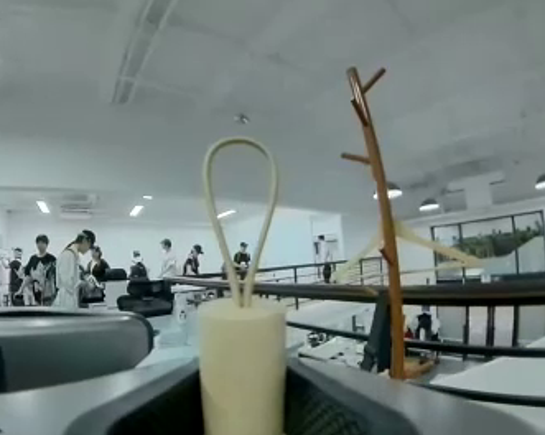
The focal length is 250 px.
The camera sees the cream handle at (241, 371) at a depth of eight centimetres.
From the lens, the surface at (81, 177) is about two hundred seventy-one centimetres away.
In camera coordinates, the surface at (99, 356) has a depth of eight centimetres.
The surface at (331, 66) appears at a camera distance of two hundred ninety-nine centimetres.
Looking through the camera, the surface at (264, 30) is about two hundred thirty-seven centimetres away.
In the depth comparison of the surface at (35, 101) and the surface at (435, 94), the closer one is the surface at (35, 101).
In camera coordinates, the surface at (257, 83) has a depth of three hundred twelve centimetres.
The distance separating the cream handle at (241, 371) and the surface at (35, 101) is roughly three hundred ninety-four centimetres.
